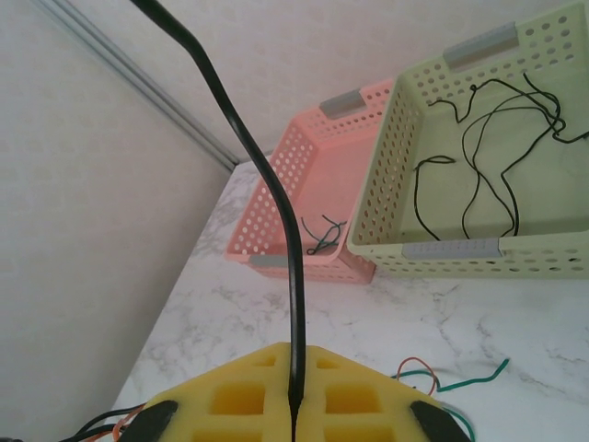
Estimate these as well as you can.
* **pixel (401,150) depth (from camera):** 0.476 m
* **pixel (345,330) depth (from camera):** 0.421 m
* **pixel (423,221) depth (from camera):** 0.432 m
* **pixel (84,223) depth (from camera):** 0.689 m
